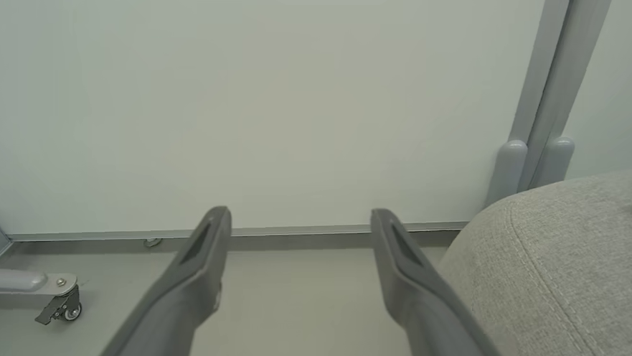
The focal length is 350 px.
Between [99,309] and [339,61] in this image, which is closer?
[339,61]

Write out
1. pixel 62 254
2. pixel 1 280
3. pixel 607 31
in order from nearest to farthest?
pixel 607 31
pixel 1 280
pixel 62 254

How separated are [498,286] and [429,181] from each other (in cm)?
34.5

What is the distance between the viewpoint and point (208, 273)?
8.3cm

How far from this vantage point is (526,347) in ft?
0.694

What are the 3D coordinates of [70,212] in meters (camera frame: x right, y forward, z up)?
(-0.464, 0.626, -0.064)

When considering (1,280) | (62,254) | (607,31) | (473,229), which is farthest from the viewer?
(62,254)

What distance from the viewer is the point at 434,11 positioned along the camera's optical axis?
1.459 ft

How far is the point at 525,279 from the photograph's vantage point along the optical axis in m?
0.235

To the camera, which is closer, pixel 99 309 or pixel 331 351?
pixel 331 351

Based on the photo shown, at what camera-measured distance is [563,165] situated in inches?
21.67

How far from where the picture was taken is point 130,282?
0.646 meters

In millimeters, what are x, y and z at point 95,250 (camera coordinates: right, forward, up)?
(-481, 725, -158)

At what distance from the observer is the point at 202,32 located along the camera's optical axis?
0.453m

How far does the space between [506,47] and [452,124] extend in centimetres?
11.7

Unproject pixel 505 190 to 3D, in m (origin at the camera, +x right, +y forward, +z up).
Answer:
(0.296, 0.574, -0.020)

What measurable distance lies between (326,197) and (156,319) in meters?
0.537

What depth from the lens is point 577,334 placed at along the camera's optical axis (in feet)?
0.636

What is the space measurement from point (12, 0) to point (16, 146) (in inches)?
9.55

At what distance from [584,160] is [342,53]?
40.8 cm

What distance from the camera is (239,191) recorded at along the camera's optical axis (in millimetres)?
597

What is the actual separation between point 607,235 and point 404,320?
0.218 meters

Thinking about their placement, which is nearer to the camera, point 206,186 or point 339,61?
point 339,61
